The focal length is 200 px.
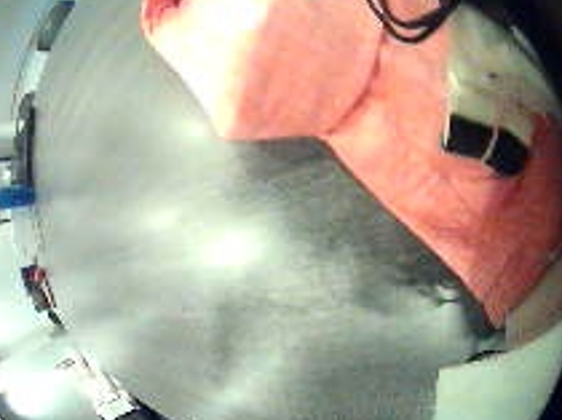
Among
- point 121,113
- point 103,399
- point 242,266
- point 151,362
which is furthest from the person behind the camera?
point 103,399

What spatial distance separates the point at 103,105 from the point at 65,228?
25.5 cm

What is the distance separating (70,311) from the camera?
0.30 meters

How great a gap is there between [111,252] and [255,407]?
221 mm

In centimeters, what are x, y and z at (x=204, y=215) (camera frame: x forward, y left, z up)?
(12.0, 4.8, -0.3)

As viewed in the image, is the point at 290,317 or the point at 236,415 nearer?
the point at 290,317

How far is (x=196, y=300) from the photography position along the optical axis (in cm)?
13.0

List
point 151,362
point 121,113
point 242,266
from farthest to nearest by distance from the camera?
point 151,362 > point 121,113 > point 242,266

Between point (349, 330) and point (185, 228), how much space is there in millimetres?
120

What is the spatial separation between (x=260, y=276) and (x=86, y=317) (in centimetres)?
43.3

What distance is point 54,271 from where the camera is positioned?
317 mm

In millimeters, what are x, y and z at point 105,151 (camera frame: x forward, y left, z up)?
(154, 176, 69)

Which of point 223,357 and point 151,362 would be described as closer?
point 223,357

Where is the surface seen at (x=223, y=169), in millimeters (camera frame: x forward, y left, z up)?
(113, 33, 24)

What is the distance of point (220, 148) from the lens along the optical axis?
0.11 meters

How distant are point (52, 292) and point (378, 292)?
1.02 meters

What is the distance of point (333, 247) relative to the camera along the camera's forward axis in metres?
0.10

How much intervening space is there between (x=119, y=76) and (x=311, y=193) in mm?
221

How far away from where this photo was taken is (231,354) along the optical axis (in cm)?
12.5

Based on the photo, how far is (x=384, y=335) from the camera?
9.2cm

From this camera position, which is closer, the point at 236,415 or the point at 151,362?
the point at 236,415

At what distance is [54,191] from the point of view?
0.785 ft

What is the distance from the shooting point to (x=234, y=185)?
0.367ft
